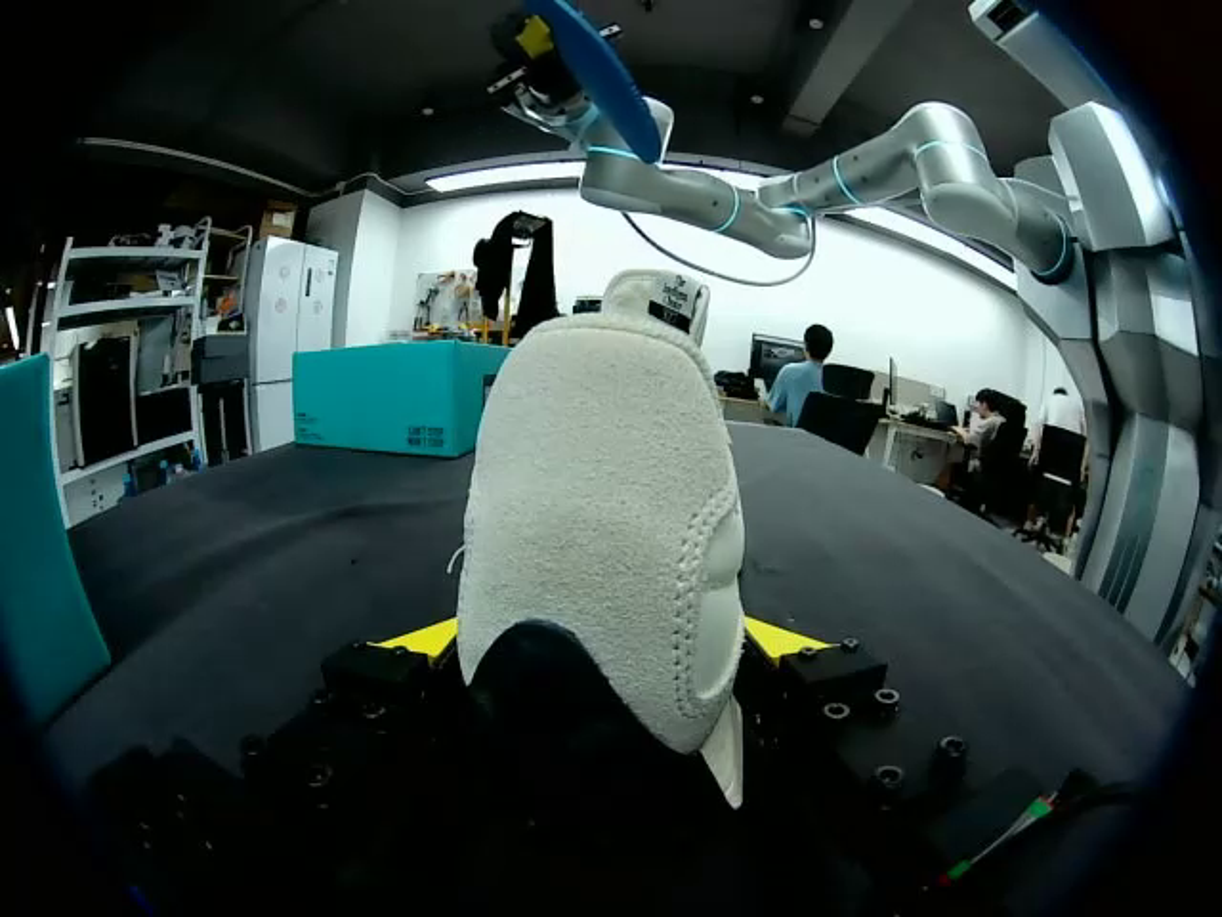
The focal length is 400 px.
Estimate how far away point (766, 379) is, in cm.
281.2
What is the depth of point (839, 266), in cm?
274.5
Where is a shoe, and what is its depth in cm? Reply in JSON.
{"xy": [608, 516], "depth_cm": 6.4}
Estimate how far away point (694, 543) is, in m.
0.064
